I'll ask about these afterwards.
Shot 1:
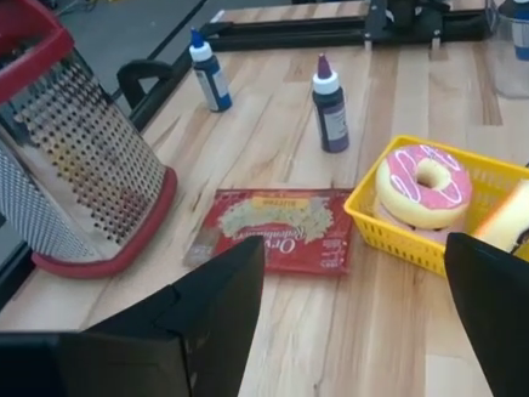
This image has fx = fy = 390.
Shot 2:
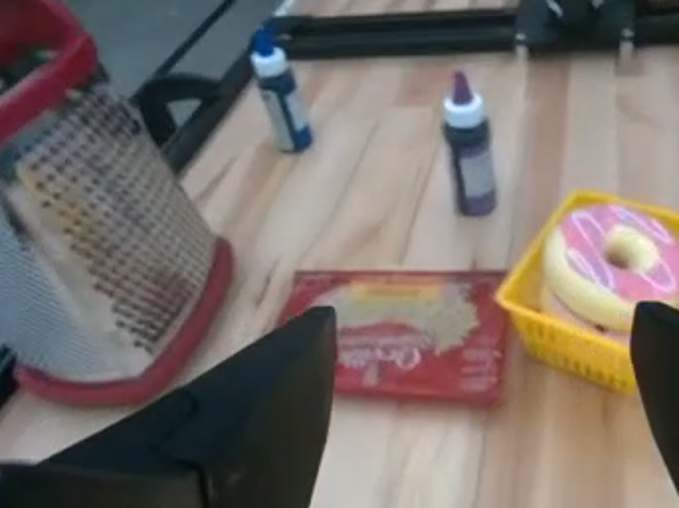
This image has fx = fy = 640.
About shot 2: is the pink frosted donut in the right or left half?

right

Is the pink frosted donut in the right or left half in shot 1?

right

